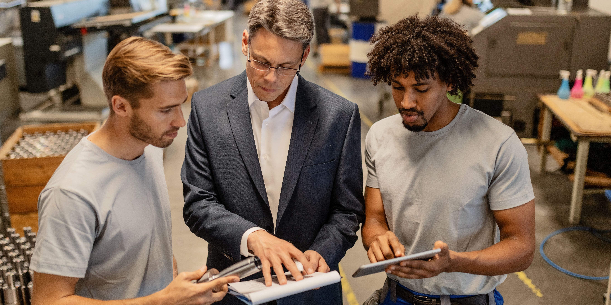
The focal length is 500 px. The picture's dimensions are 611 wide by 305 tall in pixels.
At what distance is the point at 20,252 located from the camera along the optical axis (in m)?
2.26

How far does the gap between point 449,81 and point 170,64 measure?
0.80 metres

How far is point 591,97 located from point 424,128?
3.79 metres

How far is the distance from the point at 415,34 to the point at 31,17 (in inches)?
175

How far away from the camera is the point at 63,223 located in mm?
1167

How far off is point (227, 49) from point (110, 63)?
33.6ft

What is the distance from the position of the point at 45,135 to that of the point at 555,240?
3.93m

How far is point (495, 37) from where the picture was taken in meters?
5.15

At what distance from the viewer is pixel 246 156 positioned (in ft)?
4.90

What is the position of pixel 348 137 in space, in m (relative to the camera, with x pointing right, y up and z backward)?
(0.13, 0.05, -1.55)

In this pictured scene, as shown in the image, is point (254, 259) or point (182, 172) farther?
point (182, 172)

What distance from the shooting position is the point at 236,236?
140 cm

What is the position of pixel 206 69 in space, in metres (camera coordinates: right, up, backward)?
(-1.79, 1.50, -8.99)

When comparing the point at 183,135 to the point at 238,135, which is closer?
the point at 238,135

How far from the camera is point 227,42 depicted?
11241 mm

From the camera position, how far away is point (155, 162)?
152 cm

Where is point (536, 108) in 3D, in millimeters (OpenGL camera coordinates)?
(2539, 484, -5501)

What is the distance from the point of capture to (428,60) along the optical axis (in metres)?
1.39

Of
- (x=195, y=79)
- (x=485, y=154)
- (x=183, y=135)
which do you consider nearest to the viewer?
(x=485, y=154)

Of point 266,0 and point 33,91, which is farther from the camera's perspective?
point 33,91

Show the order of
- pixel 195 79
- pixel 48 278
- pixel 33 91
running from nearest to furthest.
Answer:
pixel 48 278
pixel 33 91
pixel 195 79

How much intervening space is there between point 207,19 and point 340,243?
7.75m

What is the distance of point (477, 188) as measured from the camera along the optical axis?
142 cm
